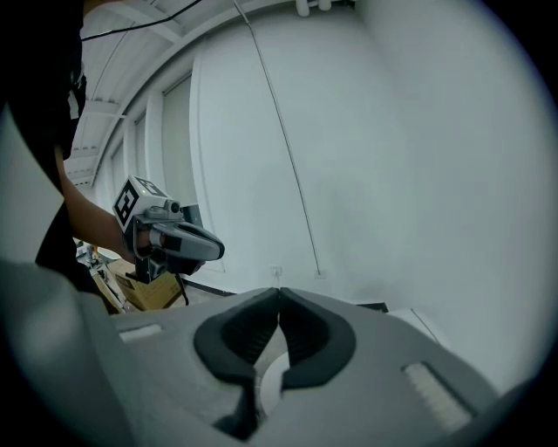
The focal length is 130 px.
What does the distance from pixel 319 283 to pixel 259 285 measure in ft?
1.741

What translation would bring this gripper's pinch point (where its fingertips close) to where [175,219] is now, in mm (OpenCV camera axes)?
(-172, -59, 86)

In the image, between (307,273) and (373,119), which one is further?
(307,273)

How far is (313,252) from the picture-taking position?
920 mm

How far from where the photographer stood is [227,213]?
3.297 feet

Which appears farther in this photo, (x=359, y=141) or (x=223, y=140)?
(x=223, y=140)

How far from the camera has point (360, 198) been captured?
0.752 m

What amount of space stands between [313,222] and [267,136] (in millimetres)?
650

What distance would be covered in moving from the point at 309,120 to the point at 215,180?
2.606ft

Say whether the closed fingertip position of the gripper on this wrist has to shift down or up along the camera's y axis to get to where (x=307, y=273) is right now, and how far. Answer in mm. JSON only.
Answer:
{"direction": "down", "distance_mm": 339}

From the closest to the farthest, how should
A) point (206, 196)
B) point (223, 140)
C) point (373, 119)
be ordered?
point (373, 119) < point (223, 140) < point (206, 196)

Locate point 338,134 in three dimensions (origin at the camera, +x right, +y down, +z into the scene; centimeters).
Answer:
(36.1, -54.8, 68.1)

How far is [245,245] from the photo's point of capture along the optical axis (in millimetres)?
1044

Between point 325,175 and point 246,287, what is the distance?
116.3 cm

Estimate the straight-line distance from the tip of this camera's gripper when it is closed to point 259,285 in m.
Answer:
1.146

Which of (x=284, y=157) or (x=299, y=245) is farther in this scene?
(x=299, y=245)

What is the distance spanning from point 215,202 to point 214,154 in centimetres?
38.8

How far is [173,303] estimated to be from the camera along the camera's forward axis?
1.109m

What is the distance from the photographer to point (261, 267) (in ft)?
3.487

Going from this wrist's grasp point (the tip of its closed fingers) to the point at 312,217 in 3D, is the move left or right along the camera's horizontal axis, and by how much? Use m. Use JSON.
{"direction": "right", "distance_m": 0.223}

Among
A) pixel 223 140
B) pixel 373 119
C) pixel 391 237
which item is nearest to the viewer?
pixel 373 119

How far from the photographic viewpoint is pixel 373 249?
2.657 ft

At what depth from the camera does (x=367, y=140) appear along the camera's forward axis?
64.8cm

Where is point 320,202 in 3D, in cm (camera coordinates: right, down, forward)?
(26.0, -12.9, 81.9)

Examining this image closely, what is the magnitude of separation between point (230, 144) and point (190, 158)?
0.617 metres

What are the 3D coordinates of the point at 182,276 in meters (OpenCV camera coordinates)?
(-1.258, 0.688, 1.415)

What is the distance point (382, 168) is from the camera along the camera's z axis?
67.0cm
